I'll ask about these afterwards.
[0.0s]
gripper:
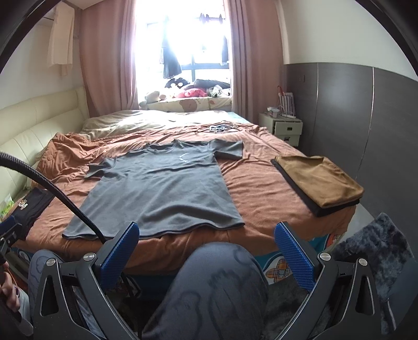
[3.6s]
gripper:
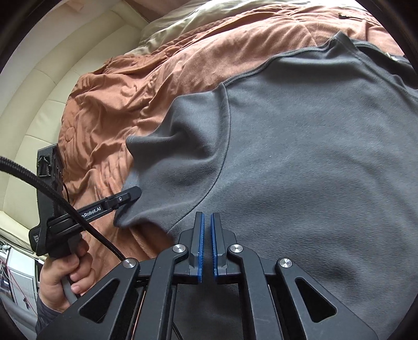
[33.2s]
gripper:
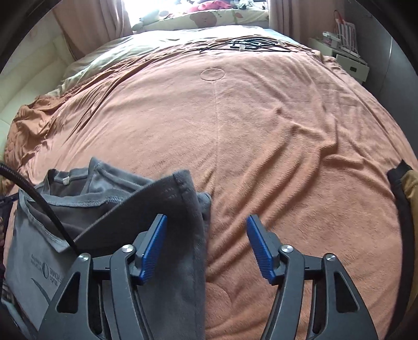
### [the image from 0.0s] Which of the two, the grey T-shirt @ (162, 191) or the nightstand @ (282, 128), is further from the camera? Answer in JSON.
{"answer": "nightstand"}

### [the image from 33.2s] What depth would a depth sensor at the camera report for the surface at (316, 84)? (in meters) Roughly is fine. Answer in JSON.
{"answer_m": 0.2}

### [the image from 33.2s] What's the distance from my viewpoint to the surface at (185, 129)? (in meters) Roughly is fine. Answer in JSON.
{"answer_m": 0.2}

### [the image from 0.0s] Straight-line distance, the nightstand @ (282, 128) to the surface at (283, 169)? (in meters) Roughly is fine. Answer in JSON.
{"answer_m": 1.2}

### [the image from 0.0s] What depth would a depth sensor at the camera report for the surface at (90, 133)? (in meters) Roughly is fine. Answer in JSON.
{"answer_m": 1.1}

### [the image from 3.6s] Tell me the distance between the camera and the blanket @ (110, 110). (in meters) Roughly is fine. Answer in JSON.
{"answer_m": 0.4}

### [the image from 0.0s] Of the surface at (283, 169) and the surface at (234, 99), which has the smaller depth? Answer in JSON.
{"answer": "surface at (283, 169)"}

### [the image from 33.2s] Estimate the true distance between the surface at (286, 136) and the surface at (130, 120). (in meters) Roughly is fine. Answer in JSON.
{"answer_m": 0.2}

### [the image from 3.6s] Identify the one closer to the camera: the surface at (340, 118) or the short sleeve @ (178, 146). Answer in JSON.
{"answer": "surface at (340, 118)"}

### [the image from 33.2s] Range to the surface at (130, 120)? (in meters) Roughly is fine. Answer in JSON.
{"answer_m": 0.2}

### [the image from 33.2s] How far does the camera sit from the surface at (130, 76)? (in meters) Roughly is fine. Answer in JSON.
{"answer_m": 0.4}

